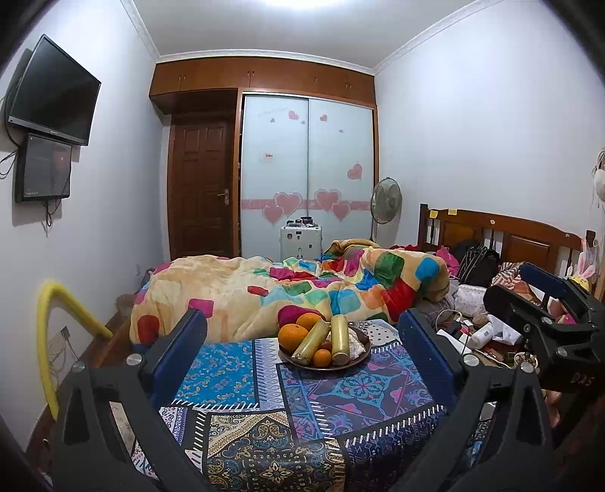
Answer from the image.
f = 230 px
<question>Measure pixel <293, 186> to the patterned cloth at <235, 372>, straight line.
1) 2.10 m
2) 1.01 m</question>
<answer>1)</answer>
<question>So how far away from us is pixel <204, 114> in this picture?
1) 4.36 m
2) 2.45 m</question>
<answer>2)</answer>
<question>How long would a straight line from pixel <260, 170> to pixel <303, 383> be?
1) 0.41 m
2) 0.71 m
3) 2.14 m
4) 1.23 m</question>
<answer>3)</answer>
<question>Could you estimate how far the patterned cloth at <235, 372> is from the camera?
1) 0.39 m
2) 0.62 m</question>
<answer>1)</answer>
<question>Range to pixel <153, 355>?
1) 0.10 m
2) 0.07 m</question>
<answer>2)</answer>
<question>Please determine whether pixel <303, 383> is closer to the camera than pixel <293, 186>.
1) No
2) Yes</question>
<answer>2)</answer>
